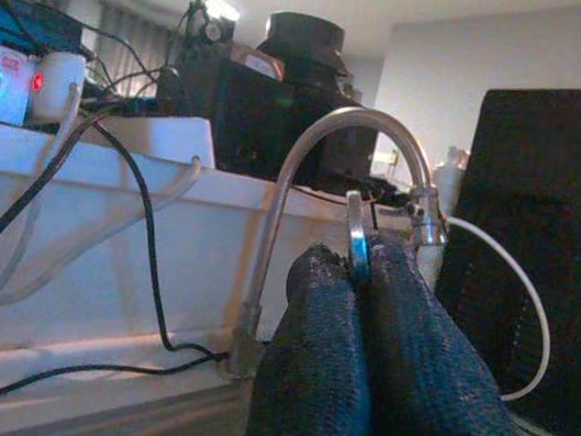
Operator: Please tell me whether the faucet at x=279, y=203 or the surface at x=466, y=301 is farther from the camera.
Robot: The surface at x=466, y=301
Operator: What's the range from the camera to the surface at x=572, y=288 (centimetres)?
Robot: Roughly 55.5 centimetres
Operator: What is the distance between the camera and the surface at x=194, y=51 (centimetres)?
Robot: Roughly 67.3 centimetres
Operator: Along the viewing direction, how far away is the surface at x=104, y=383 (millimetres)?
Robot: Roughly 464 millimetres
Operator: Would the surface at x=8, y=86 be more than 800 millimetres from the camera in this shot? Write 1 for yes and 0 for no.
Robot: 0
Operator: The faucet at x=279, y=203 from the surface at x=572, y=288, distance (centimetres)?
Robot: Roughly 39.4 centimetres
